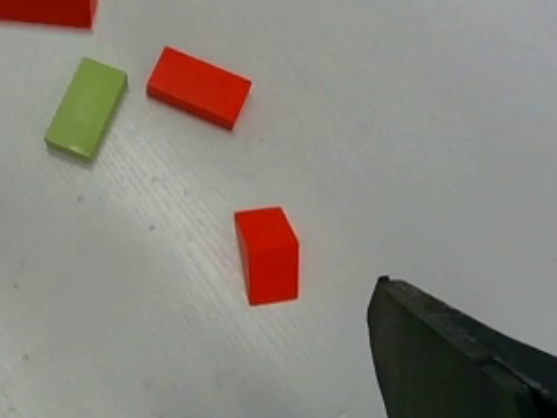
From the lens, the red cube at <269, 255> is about 356 mm away.
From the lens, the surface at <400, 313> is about 134 mm away.
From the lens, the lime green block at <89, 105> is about 366 mm away.
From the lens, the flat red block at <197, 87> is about 377 mm away.
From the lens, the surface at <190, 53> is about 394 mm away.
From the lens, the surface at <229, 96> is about 379 mm away.
